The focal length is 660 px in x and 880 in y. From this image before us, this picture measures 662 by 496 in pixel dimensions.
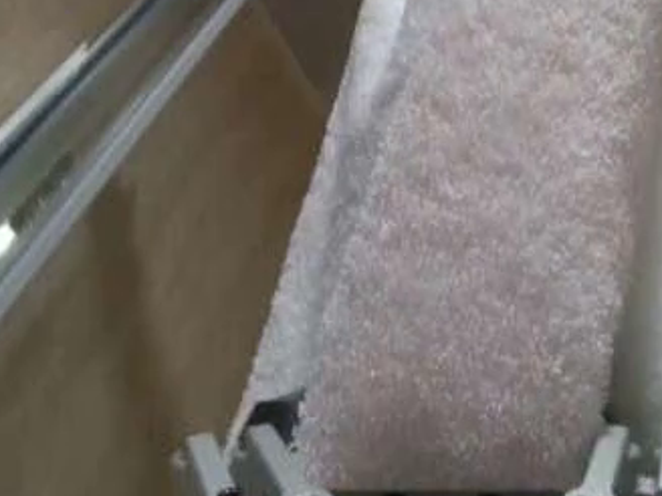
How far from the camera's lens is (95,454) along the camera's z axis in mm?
804

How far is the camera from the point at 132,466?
829 mm

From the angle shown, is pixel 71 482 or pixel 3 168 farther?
pixel 71 482

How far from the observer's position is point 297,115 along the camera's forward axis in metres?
1.166

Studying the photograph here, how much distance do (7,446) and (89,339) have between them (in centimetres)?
12.7

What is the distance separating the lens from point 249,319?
0.996 m

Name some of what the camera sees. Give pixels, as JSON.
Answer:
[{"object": "towel", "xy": [529, 152]}]

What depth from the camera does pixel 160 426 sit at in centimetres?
86.7

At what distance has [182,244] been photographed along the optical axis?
37.23 inches

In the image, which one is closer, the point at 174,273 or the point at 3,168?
the point at 3,168

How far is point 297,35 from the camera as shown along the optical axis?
3.727ft

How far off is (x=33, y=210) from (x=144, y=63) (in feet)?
0.388

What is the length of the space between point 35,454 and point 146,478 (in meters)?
0.134

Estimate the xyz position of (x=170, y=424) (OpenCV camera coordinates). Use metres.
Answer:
(-0.203, 0.169, 0.876)

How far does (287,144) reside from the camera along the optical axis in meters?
1.133

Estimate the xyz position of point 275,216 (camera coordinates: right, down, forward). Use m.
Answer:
(-0.087, -0.040, 1.079)

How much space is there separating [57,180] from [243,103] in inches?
28.95
